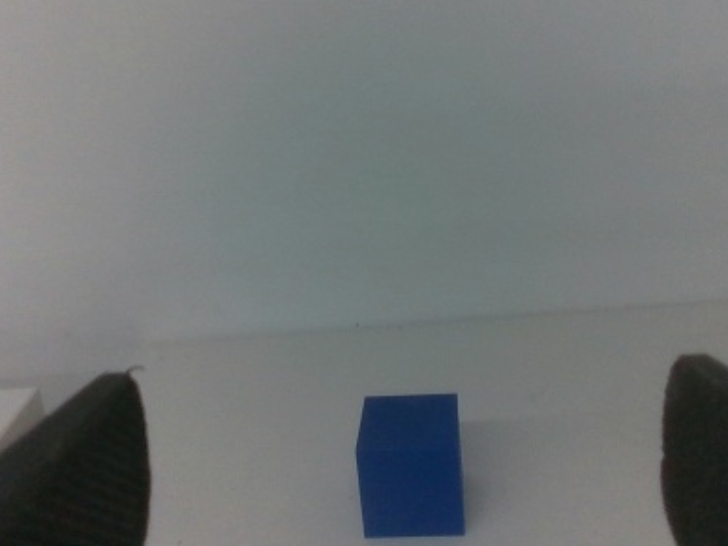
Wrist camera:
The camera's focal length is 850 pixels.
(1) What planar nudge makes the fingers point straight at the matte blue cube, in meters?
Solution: 0.01 meters right and 0.19 meters down.
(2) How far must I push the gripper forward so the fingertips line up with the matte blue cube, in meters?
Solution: 0.24 meters.
